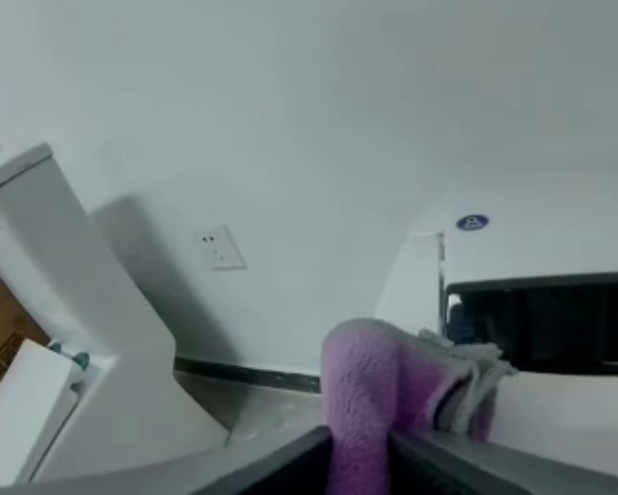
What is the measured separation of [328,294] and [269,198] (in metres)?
0.18

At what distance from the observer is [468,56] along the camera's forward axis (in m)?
0.22

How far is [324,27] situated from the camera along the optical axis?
260mm

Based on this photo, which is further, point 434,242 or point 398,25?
point 398,25

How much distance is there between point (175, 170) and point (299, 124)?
0.22 m

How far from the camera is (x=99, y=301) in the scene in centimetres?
41.7

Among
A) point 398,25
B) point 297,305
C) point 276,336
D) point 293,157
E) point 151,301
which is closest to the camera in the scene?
point 398,25

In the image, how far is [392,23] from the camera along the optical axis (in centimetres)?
23.5

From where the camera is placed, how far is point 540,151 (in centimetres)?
23.6

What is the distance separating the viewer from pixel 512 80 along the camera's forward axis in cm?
21.7

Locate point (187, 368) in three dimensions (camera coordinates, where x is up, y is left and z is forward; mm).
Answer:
(-378, 404, 866)

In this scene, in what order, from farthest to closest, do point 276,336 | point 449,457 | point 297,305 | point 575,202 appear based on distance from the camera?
1. point 276,336
2. point 297,305
3. point 575,202
4. point 449,457

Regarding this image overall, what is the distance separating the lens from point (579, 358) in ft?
0.29

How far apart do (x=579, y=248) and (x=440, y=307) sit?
8.6 cm

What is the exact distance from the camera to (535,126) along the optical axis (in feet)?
0.75

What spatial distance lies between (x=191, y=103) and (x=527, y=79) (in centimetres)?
38.5

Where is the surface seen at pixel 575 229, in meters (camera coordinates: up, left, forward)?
(0.016, -0.157, 0.130)

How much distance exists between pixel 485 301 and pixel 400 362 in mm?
57

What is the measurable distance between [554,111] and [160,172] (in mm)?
522

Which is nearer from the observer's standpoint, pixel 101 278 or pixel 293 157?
pixel 293 157

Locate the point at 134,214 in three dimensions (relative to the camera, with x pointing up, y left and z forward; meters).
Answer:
(0.069, 0.333, 0.526)

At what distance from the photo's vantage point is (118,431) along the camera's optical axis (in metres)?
0.40

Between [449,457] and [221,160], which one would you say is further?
[221,160]
